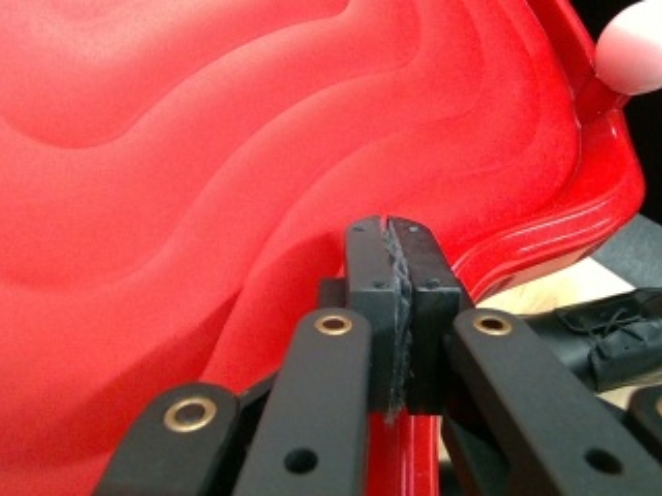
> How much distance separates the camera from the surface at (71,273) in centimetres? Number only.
8.8
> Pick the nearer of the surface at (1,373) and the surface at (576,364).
surface at (1,373)
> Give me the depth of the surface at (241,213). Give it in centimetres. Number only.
10.5
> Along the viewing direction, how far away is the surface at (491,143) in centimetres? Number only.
15.0
